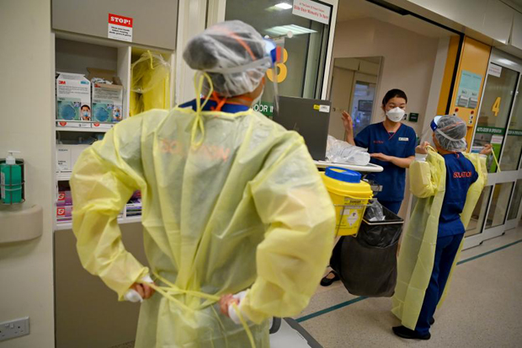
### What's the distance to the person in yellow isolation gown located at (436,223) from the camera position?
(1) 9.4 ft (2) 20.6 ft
1

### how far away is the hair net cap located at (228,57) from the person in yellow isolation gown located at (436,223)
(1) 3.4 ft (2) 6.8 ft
2

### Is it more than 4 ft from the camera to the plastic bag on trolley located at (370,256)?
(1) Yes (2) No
1

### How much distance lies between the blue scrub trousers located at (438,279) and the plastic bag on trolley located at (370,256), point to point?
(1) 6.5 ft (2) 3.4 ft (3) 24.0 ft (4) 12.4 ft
2

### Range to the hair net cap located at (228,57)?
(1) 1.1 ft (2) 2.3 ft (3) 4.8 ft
3

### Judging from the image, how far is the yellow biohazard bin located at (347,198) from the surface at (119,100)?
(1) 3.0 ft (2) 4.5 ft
2

